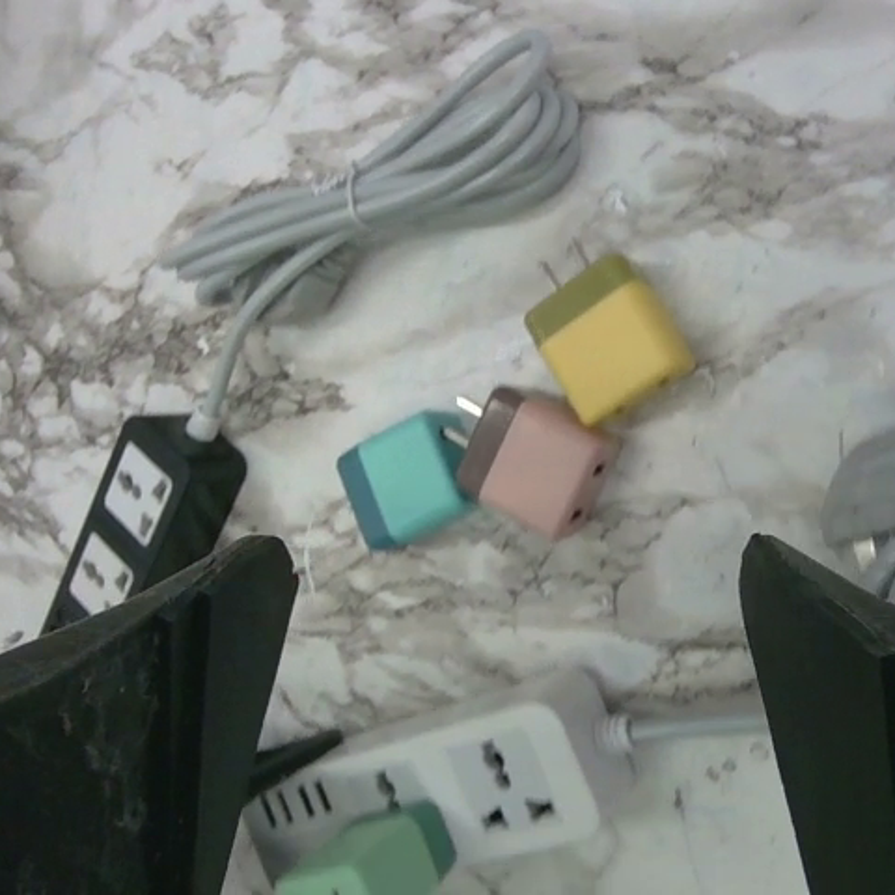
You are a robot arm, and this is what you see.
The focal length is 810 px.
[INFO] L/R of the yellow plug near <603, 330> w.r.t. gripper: right
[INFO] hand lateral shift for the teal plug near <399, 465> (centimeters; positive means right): -4.6
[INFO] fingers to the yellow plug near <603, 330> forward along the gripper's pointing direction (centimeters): 11.8
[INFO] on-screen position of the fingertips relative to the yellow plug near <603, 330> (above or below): below
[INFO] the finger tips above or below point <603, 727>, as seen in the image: above
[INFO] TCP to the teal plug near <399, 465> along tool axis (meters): 0.107
